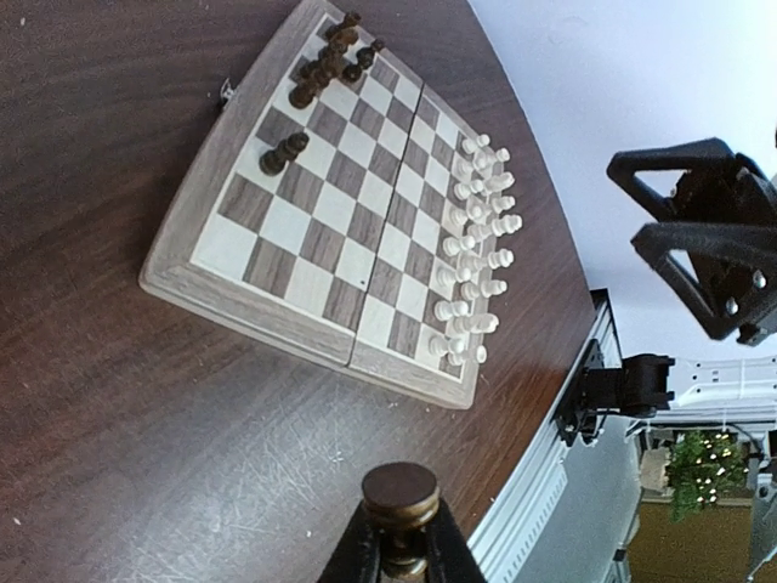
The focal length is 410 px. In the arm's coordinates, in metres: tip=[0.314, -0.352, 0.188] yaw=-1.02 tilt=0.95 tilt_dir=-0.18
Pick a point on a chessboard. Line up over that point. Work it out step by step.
Chessboard: pixel (319, 258)
Where the gripper would land: (204, 437)
Offset right in the image ≈ 0.062 m
Offset up in the image ≈ 0.119 m
Image right, in the arm's axes = (cos(yaw), sin(yaw)) = (cos(-1.02), sin(-1.02)) = (0.523, -0.852)
Image up, in the arm's axes = (-sin(yaw), cos(yaw)) = (0.852, 0.523)
Move = offset right × image right + offset up × image up = 0.062 × (0.523, -0.852) + 0.119 × (0.852, 0.523) = (0.134, 0.009) m
New position = tip + move = (0.314, -0.352) + (0.134, 0.009) = (0.448, -0.343) m
Length of the move = √(0.134² + 0.009²) = 0.134 m
Lined up to begin with (within 0.02 m)? 0.134 ≥ 0.02, so no
